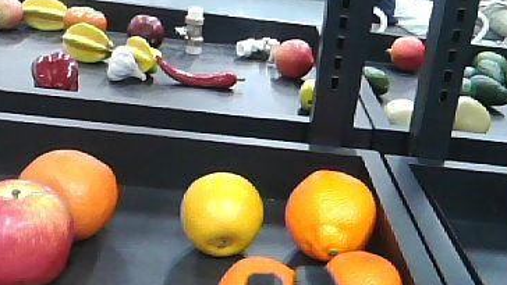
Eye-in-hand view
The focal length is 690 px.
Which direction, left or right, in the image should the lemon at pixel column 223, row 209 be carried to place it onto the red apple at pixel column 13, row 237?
Left.

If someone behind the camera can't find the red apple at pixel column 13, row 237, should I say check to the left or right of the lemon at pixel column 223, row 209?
Left.

